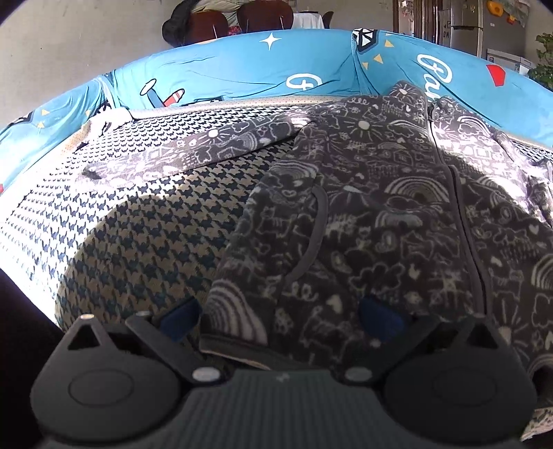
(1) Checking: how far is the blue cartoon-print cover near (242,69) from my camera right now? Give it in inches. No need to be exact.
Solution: About 19 in from the camera.
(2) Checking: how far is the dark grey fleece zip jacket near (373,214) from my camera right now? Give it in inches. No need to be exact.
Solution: About 7 in from the camera.
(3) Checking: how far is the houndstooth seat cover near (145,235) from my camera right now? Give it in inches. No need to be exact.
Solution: About 9 in from the camera.
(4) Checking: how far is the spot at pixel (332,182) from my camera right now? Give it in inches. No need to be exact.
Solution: About 9 in from the camera.
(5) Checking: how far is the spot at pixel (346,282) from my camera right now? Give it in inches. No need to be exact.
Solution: About 6 in from the camera.
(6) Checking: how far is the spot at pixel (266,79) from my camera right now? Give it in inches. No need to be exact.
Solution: About 19 in from the camera.
